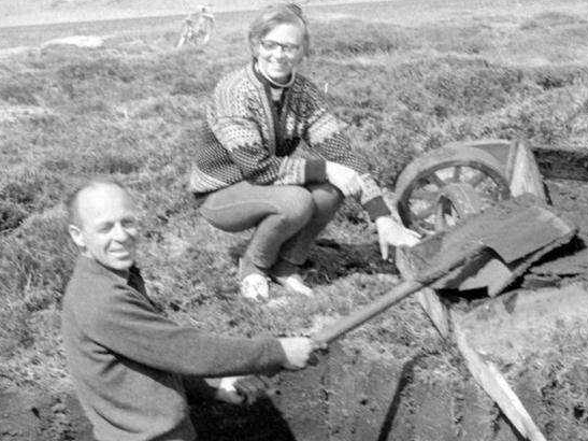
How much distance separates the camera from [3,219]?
26.9 ft

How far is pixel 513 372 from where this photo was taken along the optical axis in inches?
201

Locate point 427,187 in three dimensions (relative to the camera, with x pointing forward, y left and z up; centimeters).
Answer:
(698, -81, 20)

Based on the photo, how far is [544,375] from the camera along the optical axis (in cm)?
507

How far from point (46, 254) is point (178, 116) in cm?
393

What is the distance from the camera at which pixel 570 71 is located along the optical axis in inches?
476

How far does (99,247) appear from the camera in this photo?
4.14m

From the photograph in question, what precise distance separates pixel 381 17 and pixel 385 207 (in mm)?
21747

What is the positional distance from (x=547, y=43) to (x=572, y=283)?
13.4 m

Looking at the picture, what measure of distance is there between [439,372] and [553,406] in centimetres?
58

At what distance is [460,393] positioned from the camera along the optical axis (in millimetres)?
5257

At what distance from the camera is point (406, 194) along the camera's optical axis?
6.62 metres

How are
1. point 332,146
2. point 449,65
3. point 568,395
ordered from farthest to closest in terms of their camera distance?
point 449,65 → point 332,146 → point 568,395

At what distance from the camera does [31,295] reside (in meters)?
6.43

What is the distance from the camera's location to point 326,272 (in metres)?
6.55

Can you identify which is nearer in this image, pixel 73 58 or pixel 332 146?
pixel 332 146

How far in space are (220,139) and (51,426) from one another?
5.41 ft

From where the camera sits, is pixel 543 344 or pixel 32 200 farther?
pixel 32 200

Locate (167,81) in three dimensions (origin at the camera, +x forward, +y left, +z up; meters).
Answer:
(12.85, 1.43, 1.57)

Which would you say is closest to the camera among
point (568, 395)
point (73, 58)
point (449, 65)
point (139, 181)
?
point (568, 395)

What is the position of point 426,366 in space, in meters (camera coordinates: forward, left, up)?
(5.43, -0.63, -0.69)

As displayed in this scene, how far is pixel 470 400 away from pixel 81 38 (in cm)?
1785

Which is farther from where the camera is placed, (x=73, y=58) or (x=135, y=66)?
(x=73, y=58)
